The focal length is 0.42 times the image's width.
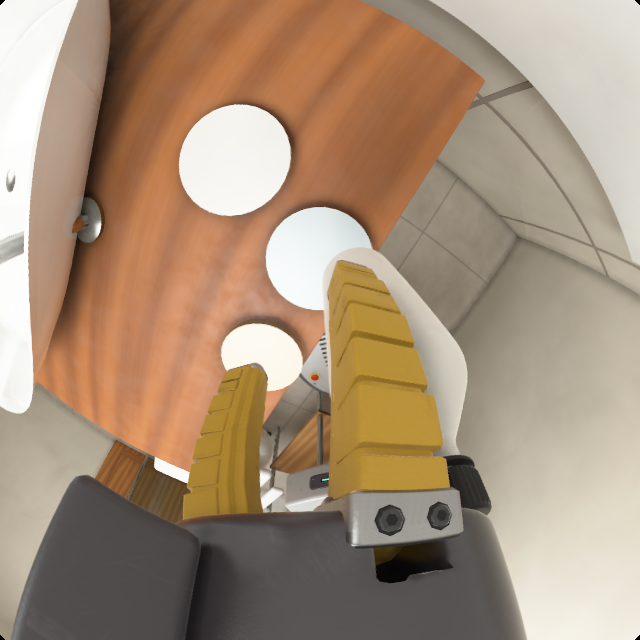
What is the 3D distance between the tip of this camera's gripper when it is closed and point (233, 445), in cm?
6.4

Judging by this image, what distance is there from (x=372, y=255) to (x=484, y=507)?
0.533 feet

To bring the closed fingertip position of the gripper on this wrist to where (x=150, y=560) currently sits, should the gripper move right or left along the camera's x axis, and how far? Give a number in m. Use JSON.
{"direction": "left", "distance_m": 0.024}

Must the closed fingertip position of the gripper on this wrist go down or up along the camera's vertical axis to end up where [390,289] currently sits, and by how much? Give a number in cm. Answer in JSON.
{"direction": "up", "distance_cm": 3.6}

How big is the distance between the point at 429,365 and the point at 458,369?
0.049 feet

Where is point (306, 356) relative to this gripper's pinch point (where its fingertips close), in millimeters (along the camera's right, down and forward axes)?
(-21, 30, 243)

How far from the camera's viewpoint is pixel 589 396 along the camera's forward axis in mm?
530

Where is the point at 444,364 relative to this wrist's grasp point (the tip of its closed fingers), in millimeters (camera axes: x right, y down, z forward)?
(41, -7, -54)

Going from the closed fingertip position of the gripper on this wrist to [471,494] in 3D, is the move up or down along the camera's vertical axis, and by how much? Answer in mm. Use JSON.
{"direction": "down", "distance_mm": 22}

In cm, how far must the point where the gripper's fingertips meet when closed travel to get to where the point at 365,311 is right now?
7.6

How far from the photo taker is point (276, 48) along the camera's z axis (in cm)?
19.3

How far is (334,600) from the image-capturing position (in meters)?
0.02

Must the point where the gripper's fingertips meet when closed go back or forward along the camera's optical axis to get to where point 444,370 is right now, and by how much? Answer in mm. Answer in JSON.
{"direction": "back", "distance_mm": 55}

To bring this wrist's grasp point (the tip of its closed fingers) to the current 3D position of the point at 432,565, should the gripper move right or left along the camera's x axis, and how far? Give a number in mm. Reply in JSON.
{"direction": "right", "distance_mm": 17}

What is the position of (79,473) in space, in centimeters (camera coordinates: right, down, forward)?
(-209.7, 133.9, 141.2)

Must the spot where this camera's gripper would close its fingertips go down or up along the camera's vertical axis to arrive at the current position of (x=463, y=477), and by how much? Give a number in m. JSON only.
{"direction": "down", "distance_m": 0.019}

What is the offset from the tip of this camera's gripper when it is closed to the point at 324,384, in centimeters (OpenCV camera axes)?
(1.9, 26.7, 104.8)

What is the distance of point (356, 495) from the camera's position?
0.03 meters

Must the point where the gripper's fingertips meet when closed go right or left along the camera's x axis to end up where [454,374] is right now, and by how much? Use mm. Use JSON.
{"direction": "right", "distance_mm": 46}

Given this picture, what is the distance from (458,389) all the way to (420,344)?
0.072 feet
